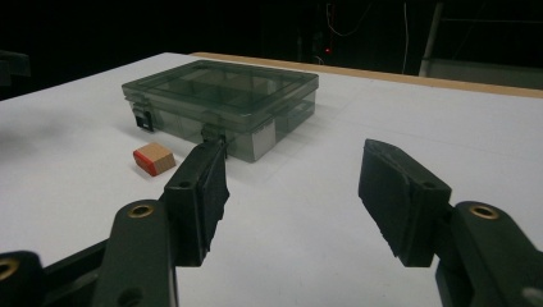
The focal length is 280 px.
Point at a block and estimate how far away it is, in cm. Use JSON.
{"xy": [154, 157], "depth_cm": 25.0}
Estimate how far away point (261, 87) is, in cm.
31.6
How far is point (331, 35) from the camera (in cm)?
163.3
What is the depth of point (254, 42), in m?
1.407
